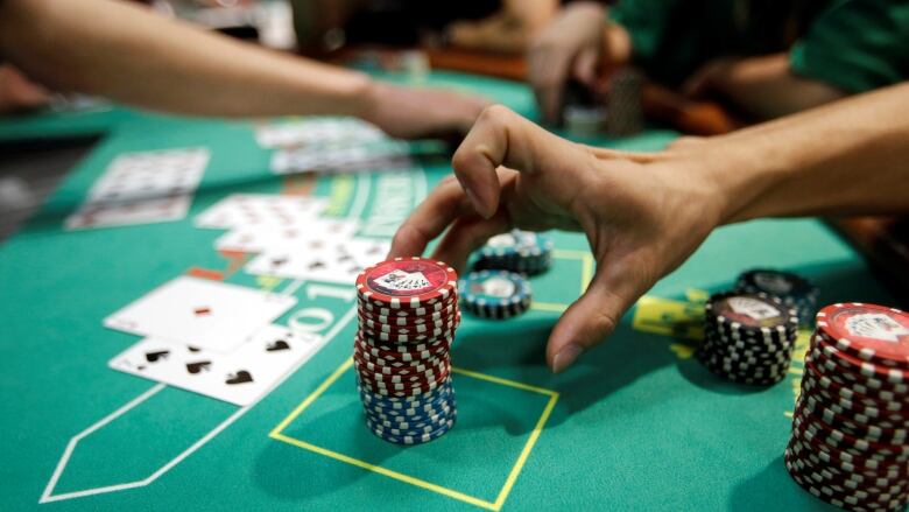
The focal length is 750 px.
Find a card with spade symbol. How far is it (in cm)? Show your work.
Pixel: (220, 367)
Edges: (108, 365), (321, 344)
Span in the image = sqrt((321 - 108)^2 + (365 - 344)^2) = 214 px
Actual span ≈ 9.3 cm
Distance from the camera = focal length * actual span / span in the image = 750 * 9.3 / 214 = 32.6 cm
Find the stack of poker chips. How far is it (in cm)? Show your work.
Pixel: (407, 349)
Edges: (407, 258), (407, 442)
Span in the image = 442 - 258 = 184 px
Actual span ≈ 6.7 cm
Distance from the camera = focal length * actual span / span in the image = 750 * 6.7 / 184 = 27.3 cm
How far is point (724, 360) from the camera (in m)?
0.308
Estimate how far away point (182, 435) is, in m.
0.287
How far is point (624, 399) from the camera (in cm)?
30.1
